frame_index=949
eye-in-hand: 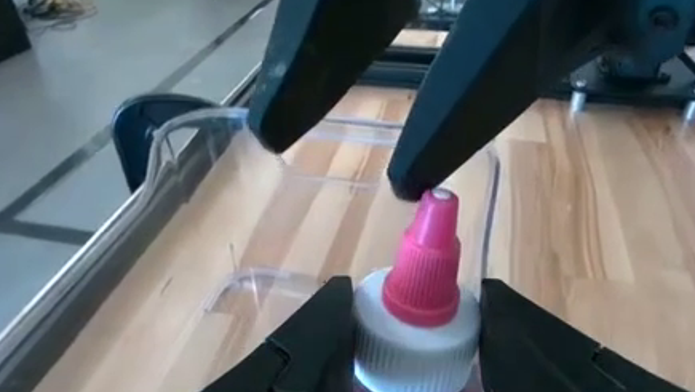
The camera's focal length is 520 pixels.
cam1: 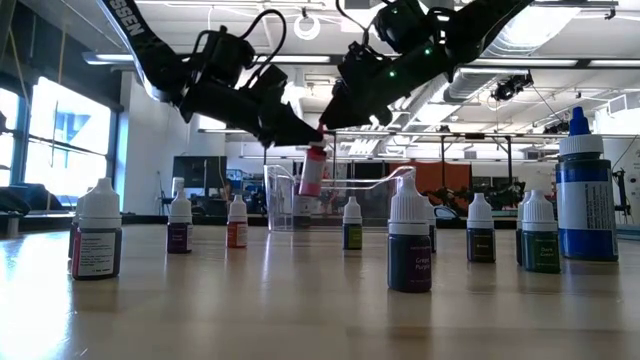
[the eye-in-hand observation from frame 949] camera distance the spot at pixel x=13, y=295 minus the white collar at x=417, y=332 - 146.0 cm
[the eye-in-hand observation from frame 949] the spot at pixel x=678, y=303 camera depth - 29.5 cm
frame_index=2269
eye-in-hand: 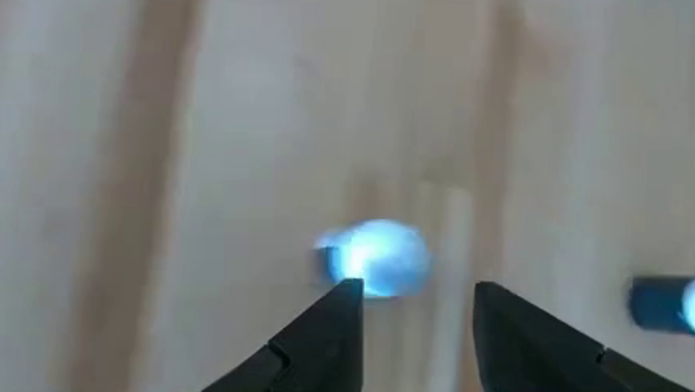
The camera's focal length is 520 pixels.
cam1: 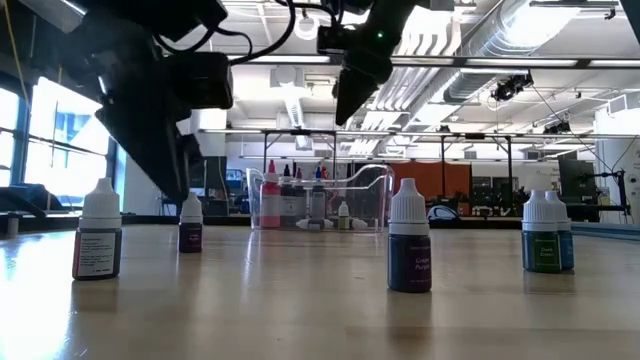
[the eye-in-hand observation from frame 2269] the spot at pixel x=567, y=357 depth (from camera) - 6.9 cm
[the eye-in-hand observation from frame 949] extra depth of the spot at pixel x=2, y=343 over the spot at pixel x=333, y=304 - 18.5 cm
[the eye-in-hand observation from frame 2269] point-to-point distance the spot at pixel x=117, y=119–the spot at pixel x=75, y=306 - 4.8 cm
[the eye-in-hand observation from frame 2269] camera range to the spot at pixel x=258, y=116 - 14.8 cm
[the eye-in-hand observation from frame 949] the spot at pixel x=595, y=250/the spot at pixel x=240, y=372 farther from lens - the spot at pixel x=595, y=250
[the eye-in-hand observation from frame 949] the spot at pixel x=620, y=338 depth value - 27.7 cm
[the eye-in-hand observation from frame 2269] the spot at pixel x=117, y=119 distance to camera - 13.9 cm
